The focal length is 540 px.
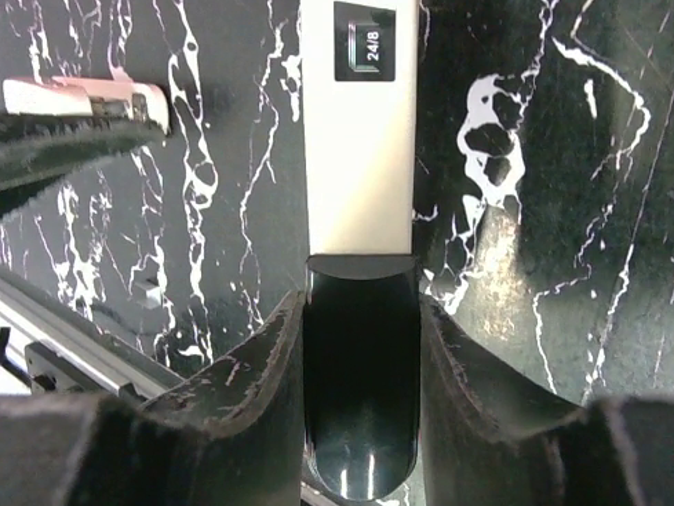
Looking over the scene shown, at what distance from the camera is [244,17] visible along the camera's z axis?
23.7cm

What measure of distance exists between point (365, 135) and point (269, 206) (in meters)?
0.147

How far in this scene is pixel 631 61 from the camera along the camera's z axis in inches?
5.83

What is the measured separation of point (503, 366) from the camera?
9.1 cm

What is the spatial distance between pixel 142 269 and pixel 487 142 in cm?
24.0

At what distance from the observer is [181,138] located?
286mm

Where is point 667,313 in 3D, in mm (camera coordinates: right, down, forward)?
(102, 19, 160)

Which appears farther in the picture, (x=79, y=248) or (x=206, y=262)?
(x=79, y=248)

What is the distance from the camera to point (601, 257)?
0.168 metres

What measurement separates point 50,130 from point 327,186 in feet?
0.293

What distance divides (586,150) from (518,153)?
2.2 centimetres

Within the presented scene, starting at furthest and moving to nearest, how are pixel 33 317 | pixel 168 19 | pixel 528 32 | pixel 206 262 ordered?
pixel 33 317
pixel 206 262
pixel 168 19
pixel 528 32

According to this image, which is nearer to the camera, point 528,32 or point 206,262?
point 528,32

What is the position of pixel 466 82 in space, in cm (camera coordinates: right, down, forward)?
(4.4, -5.9, 18.1)

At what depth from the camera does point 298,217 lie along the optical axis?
0.812 feet

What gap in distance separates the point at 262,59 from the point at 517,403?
0.201 metres

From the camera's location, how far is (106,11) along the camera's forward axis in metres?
0.298

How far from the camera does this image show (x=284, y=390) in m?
0.097

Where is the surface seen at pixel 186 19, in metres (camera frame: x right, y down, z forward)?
(-0.072, -0.112, 0.260)

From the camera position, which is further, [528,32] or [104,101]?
[104,101]

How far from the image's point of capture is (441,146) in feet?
0.634

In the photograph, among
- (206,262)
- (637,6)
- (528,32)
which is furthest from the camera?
(206,262)

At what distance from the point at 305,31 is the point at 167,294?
251 millimetres
